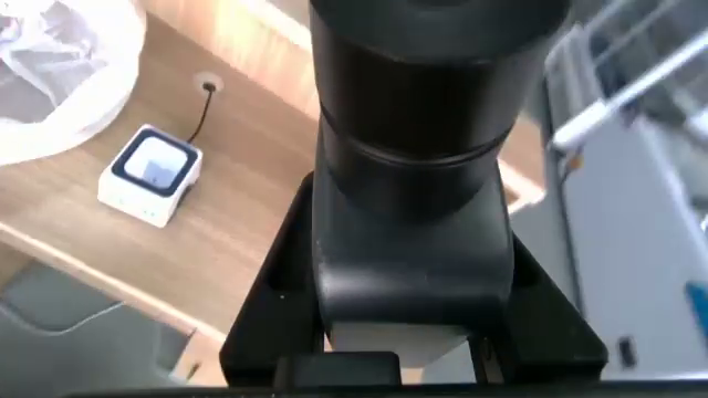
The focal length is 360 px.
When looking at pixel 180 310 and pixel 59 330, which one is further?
pixel 59 330

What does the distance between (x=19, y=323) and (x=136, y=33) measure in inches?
32.07

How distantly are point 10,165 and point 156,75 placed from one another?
27.3 cm

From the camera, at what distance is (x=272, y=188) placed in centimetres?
67.4

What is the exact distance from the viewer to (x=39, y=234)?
0.459 m

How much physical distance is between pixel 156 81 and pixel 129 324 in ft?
2.345

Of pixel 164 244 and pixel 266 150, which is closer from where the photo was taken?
pixel 164 244

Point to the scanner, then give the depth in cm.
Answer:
[149, 175], 51.5 cm

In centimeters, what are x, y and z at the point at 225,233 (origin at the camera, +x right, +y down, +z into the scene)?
(-21.1, 6.0, 59.2)

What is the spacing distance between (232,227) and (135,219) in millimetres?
143

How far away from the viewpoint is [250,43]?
65.2 centimetres

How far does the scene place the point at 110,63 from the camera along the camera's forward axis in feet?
1.808

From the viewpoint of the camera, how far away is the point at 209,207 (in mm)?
598

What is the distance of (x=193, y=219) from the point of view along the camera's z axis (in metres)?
0.575

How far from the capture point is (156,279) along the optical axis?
0.508 m

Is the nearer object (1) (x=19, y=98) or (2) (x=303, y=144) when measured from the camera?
(1) (x=19, y=98)

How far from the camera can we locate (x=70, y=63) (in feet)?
1.818

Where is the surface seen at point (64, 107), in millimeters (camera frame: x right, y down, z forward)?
(-416, -129, 514)
